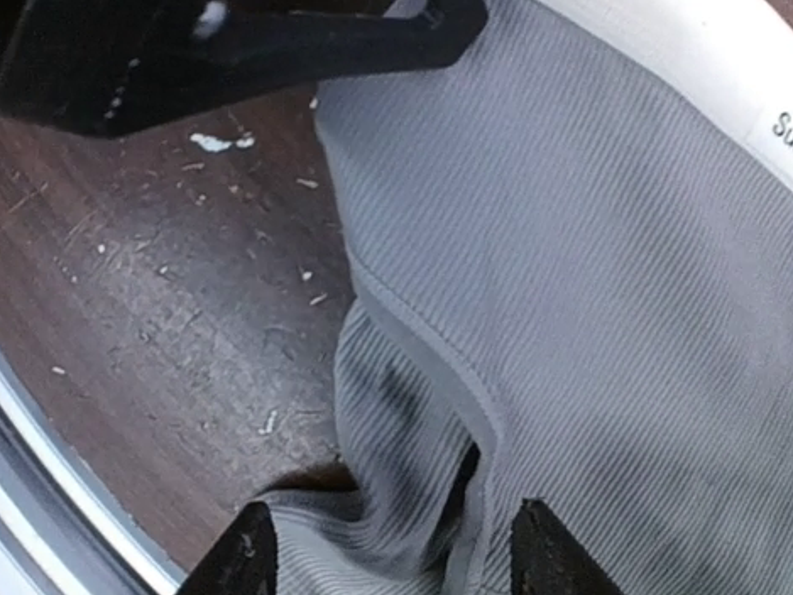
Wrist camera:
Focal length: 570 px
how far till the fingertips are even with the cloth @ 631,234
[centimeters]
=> roughly 5.4 cm
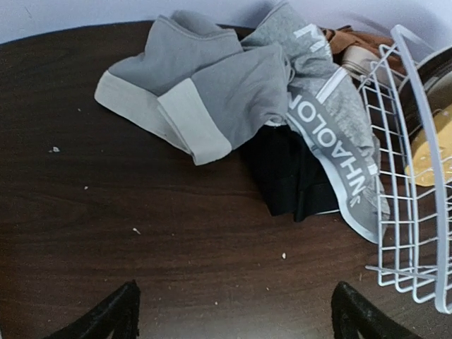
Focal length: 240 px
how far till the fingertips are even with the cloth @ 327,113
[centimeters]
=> roughly 15.7 cm
